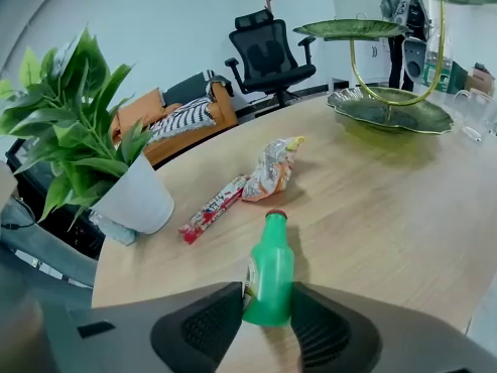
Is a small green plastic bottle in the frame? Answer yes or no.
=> Yes.
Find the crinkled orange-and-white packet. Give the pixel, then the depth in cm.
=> [271, 173], 16.4 centimetres
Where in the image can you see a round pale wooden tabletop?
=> [400, 196]
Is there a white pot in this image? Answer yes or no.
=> Yes.
